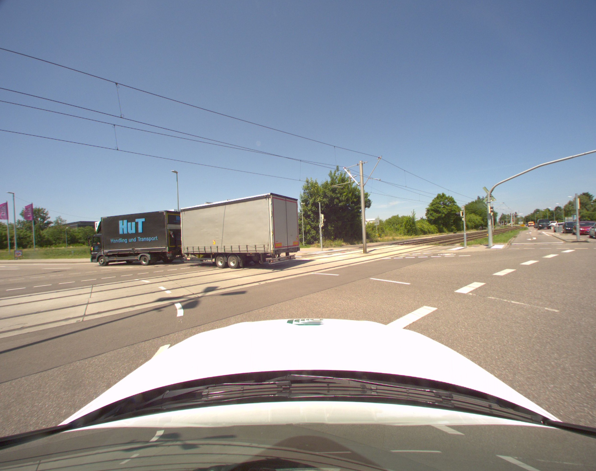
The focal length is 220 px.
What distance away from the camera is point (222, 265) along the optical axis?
12.7 metres

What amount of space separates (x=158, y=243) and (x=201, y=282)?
30.3ft

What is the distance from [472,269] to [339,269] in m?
4.89

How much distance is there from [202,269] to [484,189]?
21.6 metres

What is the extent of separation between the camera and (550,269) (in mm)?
7340

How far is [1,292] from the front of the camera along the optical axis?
8476 millimetres

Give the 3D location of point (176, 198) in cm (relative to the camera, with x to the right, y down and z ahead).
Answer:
(-1292, -359, 2299)

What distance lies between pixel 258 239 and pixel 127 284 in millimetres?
5665

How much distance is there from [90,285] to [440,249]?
67.6 feet

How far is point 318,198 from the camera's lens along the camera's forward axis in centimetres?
2763

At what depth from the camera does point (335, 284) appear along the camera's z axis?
7079mm

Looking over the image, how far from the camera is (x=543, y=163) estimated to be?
50.9 feet

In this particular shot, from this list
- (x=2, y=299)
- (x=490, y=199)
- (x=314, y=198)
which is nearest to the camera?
(x=2, y=299)

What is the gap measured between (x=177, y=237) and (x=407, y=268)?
1450cm

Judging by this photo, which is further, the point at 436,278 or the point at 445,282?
the point at 436,278

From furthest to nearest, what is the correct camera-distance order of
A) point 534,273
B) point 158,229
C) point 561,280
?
1. point 158,229
2. point 534,273
3. point 561,280

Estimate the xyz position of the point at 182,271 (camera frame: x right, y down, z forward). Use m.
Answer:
(-6.50, 1.99, 12.09)

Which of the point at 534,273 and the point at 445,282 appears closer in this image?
the point at 445,282

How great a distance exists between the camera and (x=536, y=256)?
415 inches

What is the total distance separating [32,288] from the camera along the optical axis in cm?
913

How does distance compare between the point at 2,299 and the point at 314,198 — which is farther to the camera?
the point at 314,198

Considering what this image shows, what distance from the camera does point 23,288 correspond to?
30.4 feet

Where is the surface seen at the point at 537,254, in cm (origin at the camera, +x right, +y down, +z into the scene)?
(1171, 99, 1108)
